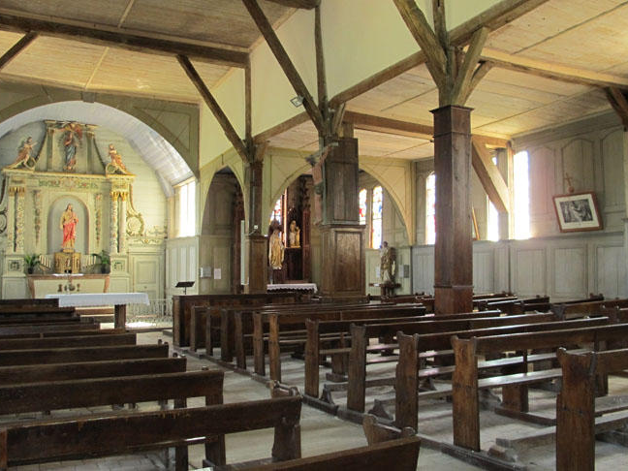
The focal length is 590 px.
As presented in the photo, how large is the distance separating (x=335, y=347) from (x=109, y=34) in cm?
803

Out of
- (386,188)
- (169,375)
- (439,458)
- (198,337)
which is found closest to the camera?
(169,375)

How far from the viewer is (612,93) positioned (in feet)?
30.7

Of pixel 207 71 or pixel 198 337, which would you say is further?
pixel 207 71

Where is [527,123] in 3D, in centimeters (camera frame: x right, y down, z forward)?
(418, -219, 1167)

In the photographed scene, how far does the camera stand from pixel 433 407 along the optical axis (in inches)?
220

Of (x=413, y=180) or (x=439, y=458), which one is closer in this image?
(x=439, y=458)

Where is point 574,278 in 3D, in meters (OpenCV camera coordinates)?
(4.89, 0.81, 11.25)

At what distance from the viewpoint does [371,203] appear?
17.8 meters

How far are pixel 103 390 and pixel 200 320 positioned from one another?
724 centimetres

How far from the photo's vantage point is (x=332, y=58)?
9875mm

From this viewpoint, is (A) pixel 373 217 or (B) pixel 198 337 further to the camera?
(A) pixel 373 217

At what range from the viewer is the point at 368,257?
17.4 metres

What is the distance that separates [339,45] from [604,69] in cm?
399

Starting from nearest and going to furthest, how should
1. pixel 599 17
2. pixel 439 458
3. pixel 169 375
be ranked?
pixel 169 375 < pixel 439 458 < pixel 599 17

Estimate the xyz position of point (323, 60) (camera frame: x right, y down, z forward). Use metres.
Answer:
(0.16, -3.00, 10.13)

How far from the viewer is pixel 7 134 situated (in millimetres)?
17331

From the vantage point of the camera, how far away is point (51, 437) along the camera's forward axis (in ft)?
6.61

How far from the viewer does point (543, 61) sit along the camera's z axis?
8226mm

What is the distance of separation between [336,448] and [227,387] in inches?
108

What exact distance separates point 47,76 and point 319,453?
13.1 metres

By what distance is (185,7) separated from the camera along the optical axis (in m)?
11.0

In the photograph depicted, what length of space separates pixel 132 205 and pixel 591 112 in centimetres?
1348
